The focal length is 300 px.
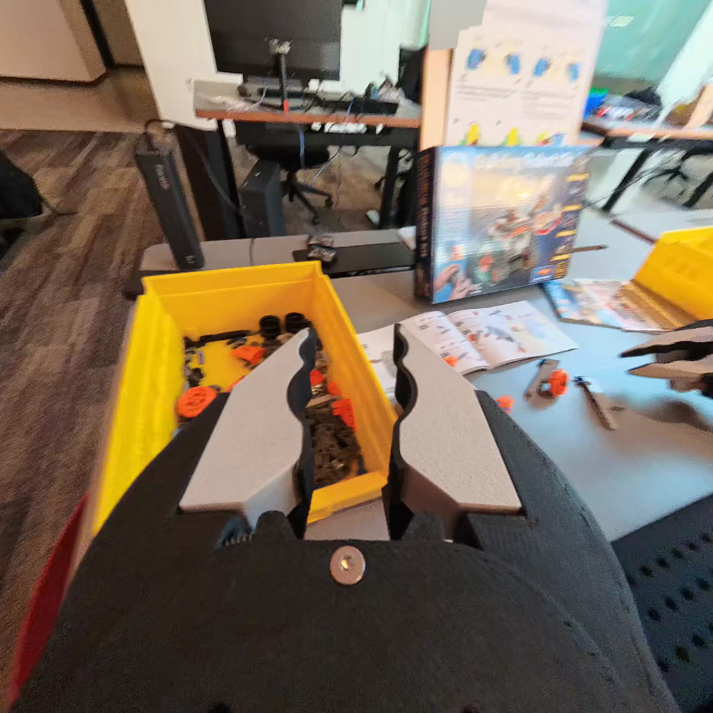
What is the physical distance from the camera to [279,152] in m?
1.787

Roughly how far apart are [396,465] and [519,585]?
1.22 inches

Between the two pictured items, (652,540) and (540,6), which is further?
(540,6)

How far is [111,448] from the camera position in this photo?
8.52 inches

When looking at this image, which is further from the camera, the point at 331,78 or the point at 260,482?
the point at 331,78

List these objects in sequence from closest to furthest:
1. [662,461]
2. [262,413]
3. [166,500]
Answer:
1. [166,500]
2. [262,413]
3. [662,461]

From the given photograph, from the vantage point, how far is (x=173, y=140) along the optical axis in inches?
132.36

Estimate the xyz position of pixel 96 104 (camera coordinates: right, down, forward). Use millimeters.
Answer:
(-3373, -3267, 3879)

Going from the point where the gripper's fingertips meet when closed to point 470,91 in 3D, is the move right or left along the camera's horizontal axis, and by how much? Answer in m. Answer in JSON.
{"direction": "right", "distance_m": 0.178}

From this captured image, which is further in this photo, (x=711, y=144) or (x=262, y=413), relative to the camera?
(x=711, y=144)

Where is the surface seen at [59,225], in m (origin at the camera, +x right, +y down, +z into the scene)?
(-1.917, -0.846, 1.934)

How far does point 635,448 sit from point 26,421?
1.649 metres

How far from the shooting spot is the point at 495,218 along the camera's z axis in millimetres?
485

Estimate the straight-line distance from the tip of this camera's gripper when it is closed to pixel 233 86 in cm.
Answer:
210.2

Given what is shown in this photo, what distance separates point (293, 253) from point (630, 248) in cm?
86.0

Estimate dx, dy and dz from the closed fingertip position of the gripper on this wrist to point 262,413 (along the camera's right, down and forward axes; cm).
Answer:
(-2.6, 3.1, -6.7)

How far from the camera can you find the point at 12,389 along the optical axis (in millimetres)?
1122

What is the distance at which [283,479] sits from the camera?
6.8 cm

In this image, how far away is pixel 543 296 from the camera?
587 mm

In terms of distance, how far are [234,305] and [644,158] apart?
376.1 centimetres

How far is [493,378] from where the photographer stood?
432 millimetres

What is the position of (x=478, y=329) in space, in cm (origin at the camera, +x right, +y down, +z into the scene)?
(19.8, -4.4, 48.8)

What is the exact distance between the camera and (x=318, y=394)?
1.212ft

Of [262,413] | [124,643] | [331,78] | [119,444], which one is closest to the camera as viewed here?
[124,643]

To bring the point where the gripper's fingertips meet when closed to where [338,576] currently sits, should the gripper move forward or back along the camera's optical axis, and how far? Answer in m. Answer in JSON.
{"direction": "back", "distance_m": 0.102}

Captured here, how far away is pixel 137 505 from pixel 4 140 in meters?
4.823

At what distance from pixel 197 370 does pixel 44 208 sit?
9.159ft
